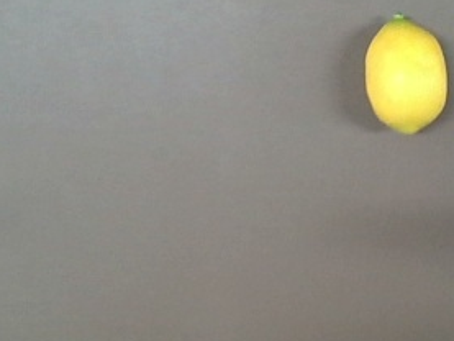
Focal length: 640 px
> Estimate the lemon at (405, 69)'s real width, not how big it looks in the image. In inches, please.
2.4 inches
> Report the longest visible dimension of the lemon at (405, 69). In inches, please.
3.5 inches
